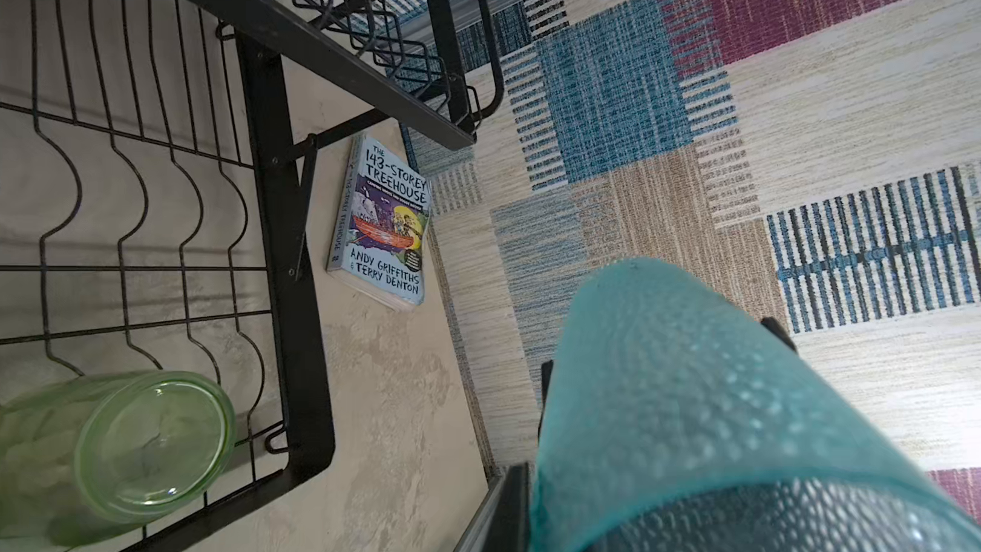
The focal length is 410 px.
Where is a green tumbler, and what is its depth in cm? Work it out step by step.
Pixel: (102, 450)
Opposite edges: (80, 378), (119, 534)
Size in pixels = sqrt((119 - 80)^2 + (534 - 378)^2) = 161 px
Actual size ≈ 7.2 cm
Depth = focal length * actual size / size in pixels = 410 * 7.2 / 161 = 18.3 cm
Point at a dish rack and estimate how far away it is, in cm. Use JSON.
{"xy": [110, 269], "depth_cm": 27.1}
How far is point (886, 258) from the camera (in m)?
0.53
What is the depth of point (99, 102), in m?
0.29
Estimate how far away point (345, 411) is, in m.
0.44
